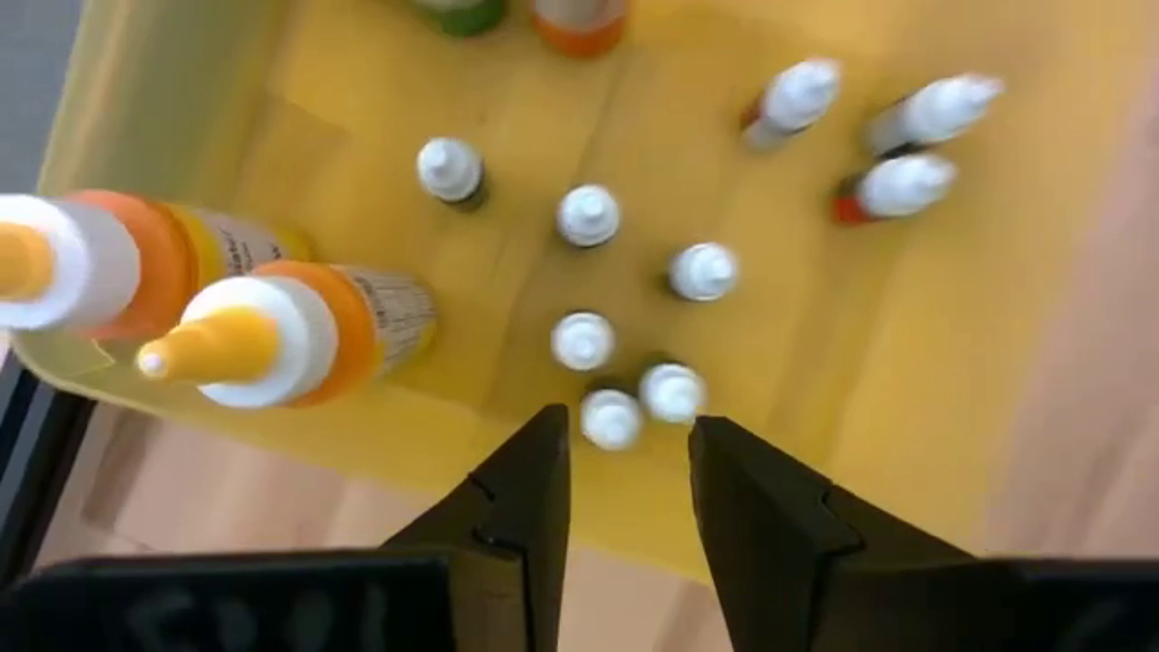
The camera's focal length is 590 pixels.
In OpenGL-style texture coordinates with v = 0 at the bottom of the image, which has the greater v, the white cap at (585,216) or the bottle at (303,328)? -> the white cap
To correct an aim that landed on the bottle at (303,328) when the white cap at (585,216) was the target, which way in the image should it move, right or left? -> right
If the image were rotated by 180 degrees, would the bottle at (303,328) lie to the right or left of the white cap at (585,216)? -> right
Plotting raw top-origin pixel (x, y) centers on a standard y-up chart, which point sits nearer the chart's bottom, the white cap at (585,216) or the bottle at (303,328)? -> the white cap
